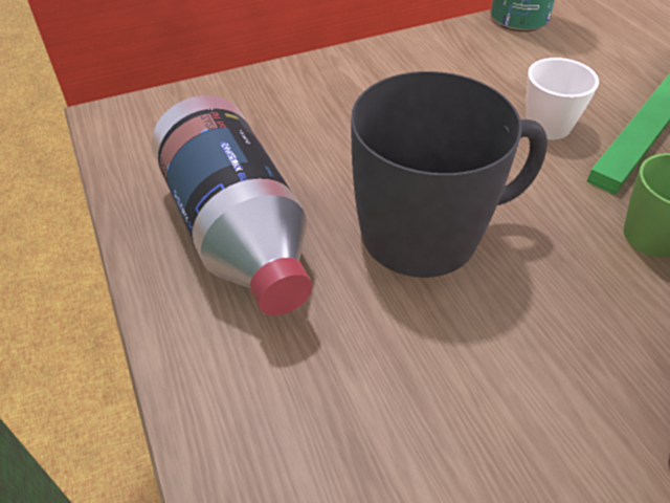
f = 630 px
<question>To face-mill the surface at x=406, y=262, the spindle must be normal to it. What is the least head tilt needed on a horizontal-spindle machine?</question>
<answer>approx. 9 deg</answer>
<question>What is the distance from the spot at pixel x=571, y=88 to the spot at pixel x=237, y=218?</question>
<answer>approx. 11.1 inches</answer>
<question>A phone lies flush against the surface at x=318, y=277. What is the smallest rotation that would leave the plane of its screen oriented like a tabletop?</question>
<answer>approx. 0 deg</answer>
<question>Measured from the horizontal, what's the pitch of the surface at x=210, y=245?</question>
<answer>approx. 70 deg</answer>
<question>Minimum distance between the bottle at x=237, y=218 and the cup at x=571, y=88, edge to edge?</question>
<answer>approx. 7.5 inches</answer>
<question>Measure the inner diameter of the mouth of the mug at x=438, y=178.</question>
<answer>approx. 3.4 inches</answer>
